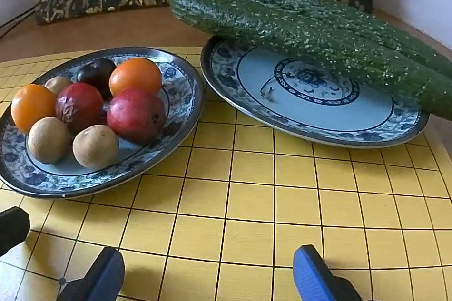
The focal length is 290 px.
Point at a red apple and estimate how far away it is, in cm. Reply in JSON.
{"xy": [136, 115], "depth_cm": 14.3}
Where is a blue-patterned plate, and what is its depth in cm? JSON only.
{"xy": [286, 94], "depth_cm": 18.7}
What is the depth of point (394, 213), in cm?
13.2
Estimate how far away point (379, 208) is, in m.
0.14
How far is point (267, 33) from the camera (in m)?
0.18
